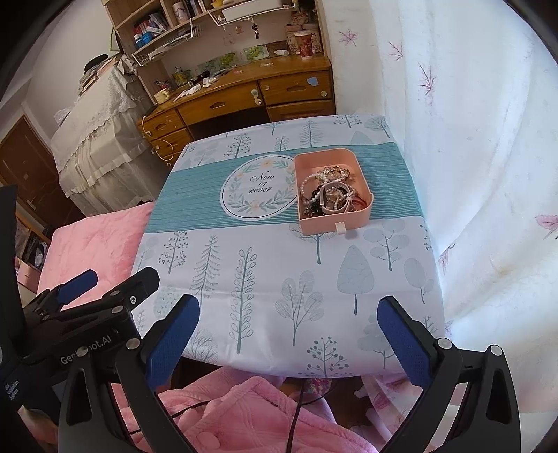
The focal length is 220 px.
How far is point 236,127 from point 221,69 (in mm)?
668

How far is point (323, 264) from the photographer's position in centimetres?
36.6

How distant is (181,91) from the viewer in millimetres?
1089

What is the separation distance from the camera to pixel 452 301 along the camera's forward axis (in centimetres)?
26.1

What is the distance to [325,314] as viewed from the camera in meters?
0.323

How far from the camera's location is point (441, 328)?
0.260 m

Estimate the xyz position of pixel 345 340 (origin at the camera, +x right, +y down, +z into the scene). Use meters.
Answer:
(0.092, 0.160, 0.295)

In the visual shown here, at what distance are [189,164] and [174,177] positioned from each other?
6.2cm

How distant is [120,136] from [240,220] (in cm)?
133.0

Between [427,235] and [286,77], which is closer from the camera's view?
[427,235]

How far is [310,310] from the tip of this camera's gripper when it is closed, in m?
0.222

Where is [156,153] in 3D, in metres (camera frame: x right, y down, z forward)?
(-0.956, -0.614, 1.318)

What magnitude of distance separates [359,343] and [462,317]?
0.583ft

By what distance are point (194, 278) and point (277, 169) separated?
316 millimetres

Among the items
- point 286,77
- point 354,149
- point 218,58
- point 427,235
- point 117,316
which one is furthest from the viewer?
point 218,58

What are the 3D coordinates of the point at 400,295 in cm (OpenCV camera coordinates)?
(18.8, 9.7, 30.8)

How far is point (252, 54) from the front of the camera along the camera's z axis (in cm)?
114.9

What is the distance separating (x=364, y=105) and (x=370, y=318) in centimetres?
68.8

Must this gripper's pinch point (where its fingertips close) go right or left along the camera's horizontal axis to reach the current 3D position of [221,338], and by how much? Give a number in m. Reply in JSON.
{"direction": "left", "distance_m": 0.111}

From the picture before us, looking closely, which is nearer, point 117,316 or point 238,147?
point 117,316

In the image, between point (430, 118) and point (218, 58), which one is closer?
point (430, 118)

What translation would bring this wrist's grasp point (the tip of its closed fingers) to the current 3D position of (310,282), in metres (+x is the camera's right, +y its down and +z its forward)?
(0.041, 0.040, 0.226)

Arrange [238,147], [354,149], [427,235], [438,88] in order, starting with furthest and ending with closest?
[238,147] → [354,149] → [427,235] → [438,88]

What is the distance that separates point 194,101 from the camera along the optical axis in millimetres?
959

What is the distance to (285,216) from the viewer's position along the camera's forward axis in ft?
1.416

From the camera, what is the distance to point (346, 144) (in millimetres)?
510

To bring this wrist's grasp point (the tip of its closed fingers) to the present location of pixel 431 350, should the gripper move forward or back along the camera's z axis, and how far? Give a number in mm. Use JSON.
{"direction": "back", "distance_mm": 66}
